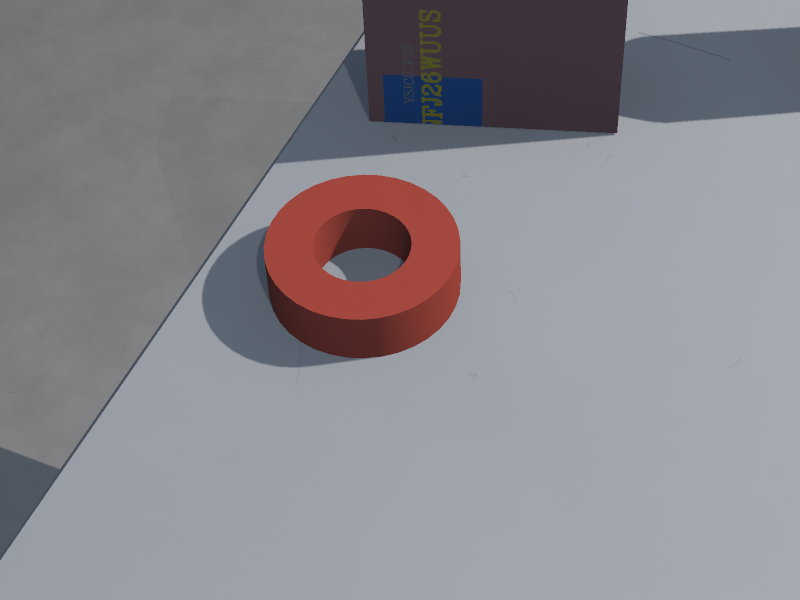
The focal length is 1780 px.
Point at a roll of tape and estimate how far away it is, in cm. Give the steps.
Location: (365, 305)
Edges: (265, 266), (460, 266)
Size in the image = 460 − 265 = 195 px
Real size ≈ 6.2 cm
Distance from the camera = focal length × real size ÷ size in the image = 1780 × 6.2 ÷ 195 = 56.6 cm
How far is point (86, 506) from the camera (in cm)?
53.4
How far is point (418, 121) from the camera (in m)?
0.636
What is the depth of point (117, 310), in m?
1.779
